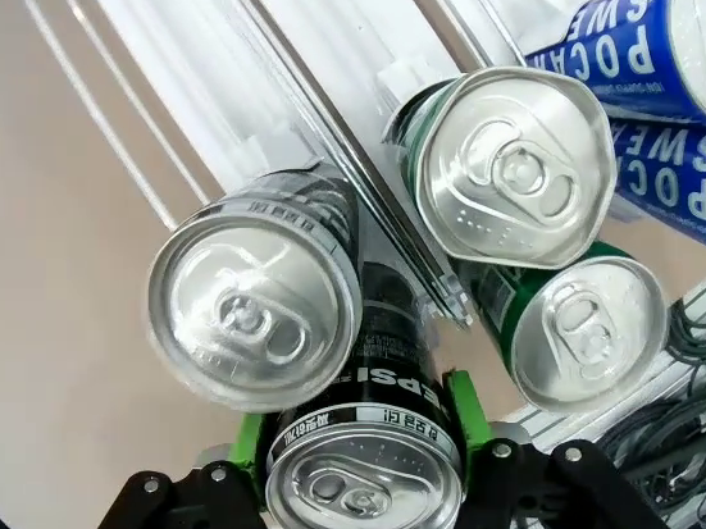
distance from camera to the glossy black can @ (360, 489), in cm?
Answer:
10.6
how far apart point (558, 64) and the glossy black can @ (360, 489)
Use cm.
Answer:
17.1
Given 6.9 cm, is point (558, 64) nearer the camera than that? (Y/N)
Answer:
N
